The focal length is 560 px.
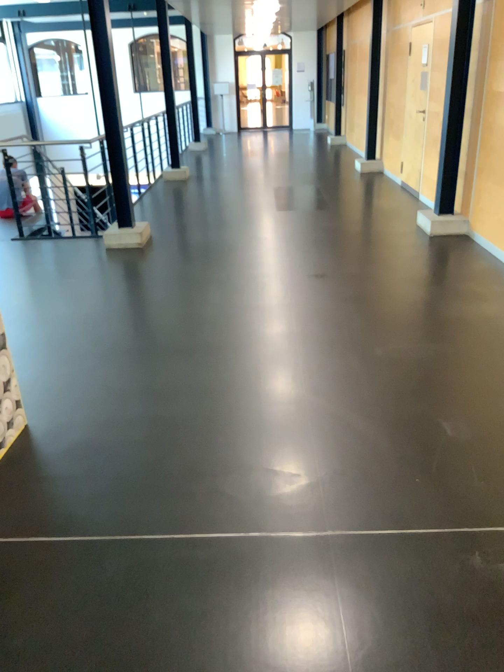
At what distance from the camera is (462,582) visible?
5.96 ft

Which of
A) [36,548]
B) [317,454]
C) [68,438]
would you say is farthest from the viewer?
[68,438]

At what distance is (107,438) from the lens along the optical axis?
104 inches

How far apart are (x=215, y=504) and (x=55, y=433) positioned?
97 centimetres

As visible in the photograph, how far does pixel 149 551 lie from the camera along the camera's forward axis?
1997 mm

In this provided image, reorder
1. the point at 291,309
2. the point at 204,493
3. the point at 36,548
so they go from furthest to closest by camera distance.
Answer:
the point at 291,309 > the point at 204,493 > the point at 36,548

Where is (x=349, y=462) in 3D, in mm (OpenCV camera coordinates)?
(421, 572, 2418)

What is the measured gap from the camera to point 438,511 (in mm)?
2117

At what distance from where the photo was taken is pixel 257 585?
1840 mm

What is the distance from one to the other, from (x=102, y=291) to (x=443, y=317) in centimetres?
261

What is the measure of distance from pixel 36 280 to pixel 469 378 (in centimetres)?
358

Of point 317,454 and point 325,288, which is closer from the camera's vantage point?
point 317,454

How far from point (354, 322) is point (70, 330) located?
192cm

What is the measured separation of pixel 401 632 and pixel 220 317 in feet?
8.42

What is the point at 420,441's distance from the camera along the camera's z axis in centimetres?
253

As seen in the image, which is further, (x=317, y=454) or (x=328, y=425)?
(x=328, y=425)

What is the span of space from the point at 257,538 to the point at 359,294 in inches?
102

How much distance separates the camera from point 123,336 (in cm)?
373

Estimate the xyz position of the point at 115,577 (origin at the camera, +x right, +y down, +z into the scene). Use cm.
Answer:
(-46, 84, 190)

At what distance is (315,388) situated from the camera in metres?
3.01

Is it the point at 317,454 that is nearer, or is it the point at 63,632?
the point at 63,632

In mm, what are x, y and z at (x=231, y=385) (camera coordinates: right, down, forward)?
(-108, 312, 3072)

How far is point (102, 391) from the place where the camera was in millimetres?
3076
